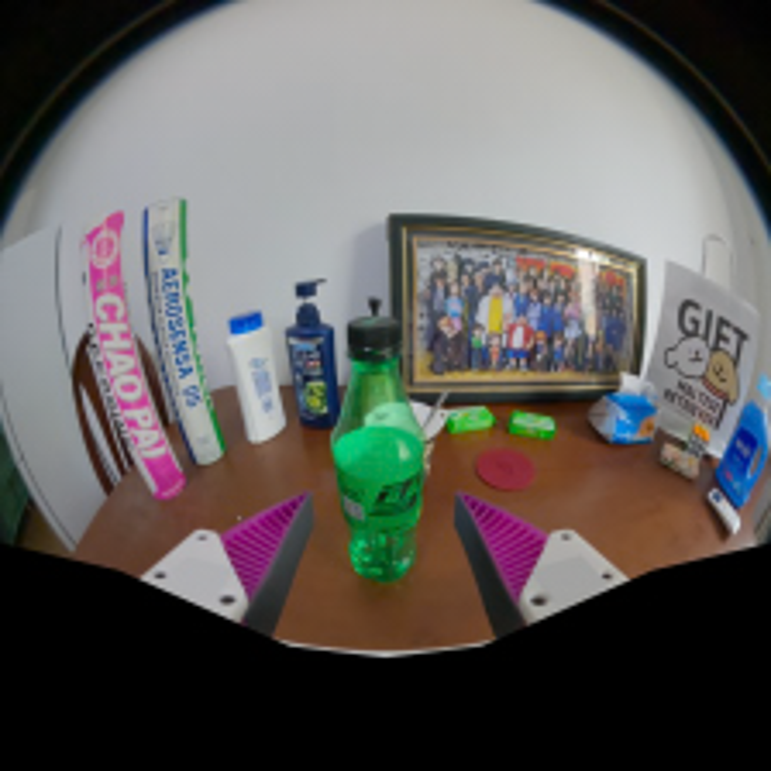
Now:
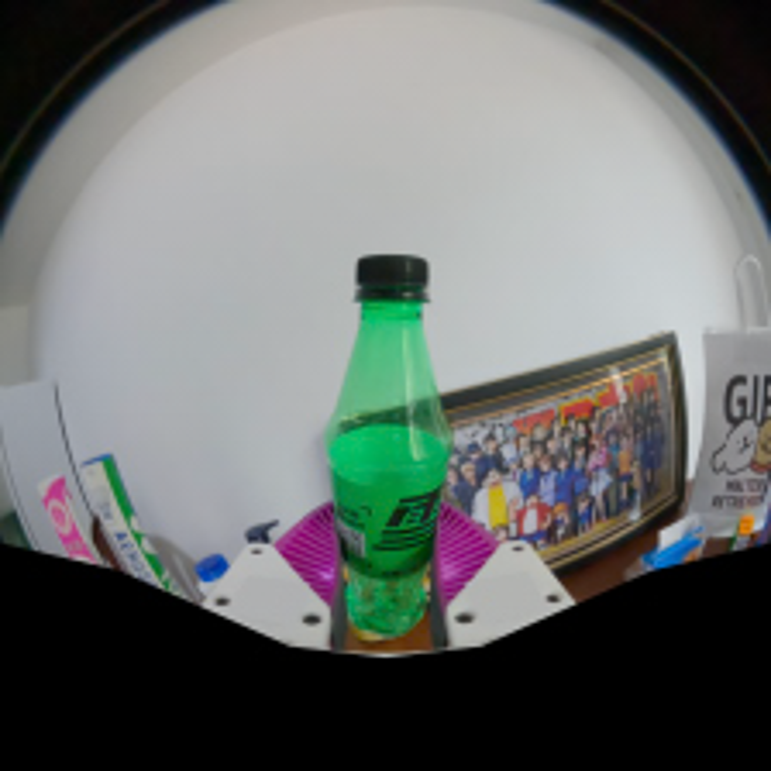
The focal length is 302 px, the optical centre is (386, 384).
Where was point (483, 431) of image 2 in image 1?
[493, 256]
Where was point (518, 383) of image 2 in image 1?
[525, 229]
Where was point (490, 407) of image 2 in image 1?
[500, 238]
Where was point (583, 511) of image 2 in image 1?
[557, 348]
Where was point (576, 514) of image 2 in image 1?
[552, 348]
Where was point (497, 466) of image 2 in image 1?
[500, 284]
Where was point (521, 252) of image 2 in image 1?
[541, 159]
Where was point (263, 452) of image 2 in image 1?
[304, 243]
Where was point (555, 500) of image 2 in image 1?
[538, 327]
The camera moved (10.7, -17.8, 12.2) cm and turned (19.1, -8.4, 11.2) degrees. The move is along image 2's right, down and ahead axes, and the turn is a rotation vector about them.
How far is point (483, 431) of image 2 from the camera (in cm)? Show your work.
Match in image 1: (493, 256)
Lens distortion: too large to triangulate
Depth by eye ≈ 41.3 cm
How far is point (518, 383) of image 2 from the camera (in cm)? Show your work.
Match in image 1: (525, 229)
Lens distortion: too large to triangulate
Depth by eye ≈ 38.0 cm
